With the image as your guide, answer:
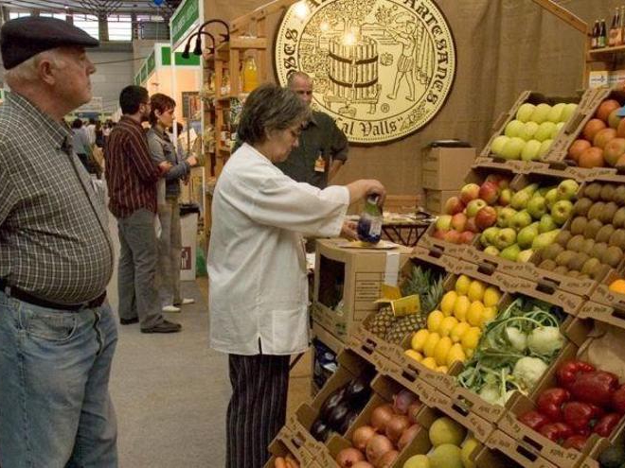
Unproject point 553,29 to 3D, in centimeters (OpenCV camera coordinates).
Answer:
(221, -187, 620)

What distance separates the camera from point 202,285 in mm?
6611

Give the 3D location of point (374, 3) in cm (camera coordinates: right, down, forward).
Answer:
(54, -199, 584)

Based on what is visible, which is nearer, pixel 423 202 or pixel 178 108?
pixel 423 202

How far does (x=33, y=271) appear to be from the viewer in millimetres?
1875

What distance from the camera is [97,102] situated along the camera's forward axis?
94.5ft

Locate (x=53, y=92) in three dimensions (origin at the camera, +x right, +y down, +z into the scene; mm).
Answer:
(-741, -406, 1940)

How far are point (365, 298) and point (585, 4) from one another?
497cm

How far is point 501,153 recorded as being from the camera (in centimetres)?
273

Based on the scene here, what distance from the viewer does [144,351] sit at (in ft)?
15.4

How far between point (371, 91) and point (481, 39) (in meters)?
1.18

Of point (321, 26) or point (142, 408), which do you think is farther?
point (321, 26)

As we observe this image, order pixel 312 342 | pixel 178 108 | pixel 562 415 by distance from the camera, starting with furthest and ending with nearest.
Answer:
1. pixel 178 108
2. pixel 312 342
3. pixel 562 415

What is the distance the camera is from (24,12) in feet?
107

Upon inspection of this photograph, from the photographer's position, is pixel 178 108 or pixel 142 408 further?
pixel 178 108

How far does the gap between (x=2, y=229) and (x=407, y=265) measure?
1.51 m

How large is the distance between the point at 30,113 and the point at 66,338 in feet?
2.13

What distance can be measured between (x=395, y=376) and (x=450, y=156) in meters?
3.98

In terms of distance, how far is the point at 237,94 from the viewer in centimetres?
554

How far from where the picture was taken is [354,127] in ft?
19.6

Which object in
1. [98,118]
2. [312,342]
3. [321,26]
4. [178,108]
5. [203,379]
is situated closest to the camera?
[312,342]

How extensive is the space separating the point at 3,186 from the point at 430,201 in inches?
190

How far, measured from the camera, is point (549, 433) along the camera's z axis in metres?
1.70
